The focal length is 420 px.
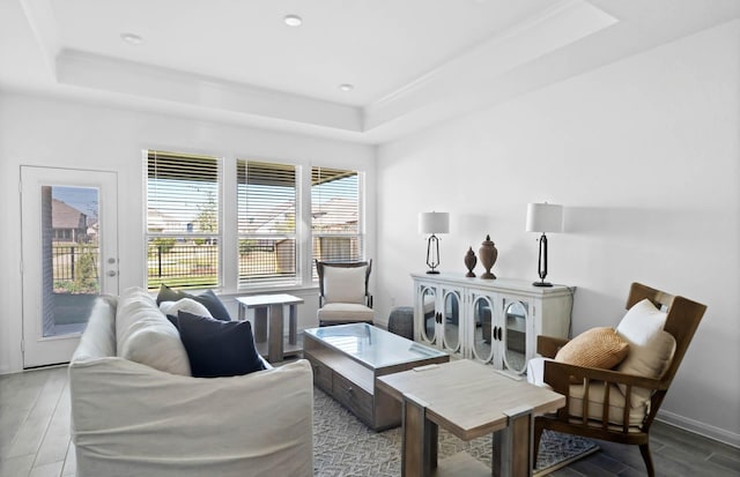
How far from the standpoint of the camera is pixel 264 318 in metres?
4.64

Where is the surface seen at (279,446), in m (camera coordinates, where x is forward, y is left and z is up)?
(1.86, 0.40, -0.93)

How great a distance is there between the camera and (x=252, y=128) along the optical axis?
5105 millimetres

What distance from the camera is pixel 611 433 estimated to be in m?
2.25

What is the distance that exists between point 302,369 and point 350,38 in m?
2.66

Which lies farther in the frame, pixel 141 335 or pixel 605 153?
pixel 605 153

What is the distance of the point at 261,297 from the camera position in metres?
4.74

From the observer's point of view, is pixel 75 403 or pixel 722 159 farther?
pixel 722 159

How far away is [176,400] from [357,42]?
296 cm

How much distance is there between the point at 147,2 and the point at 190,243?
8.71ft

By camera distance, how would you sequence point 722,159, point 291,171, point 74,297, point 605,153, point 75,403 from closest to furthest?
point 75,403 → point 722,159 → point 605,153 → point 74,297 → point 291,171

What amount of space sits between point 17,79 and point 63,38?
592 mm

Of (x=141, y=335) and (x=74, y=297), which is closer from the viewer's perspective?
(x=141, y=335)

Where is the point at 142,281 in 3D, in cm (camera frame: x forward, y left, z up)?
(455, 247, -47)

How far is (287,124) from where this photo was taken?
4.89 metres

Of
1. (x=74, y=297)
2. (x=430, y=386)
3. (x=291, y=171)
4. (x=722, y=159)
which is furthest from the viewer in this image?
(x=291, y=171)

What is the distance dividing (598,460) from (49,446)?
132 inches

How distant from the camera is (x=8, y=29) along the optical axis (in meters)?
2.71

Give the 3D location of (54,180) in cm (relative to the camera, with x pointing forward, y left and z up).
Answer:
(408, 307, 56)

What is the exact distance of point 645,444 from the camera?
7.36 feet

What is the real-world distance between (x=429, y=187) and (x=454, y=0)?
252 centimetres

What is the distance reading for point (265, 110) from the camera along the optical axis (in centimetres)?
460

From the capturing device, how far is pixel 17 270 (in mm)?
3932
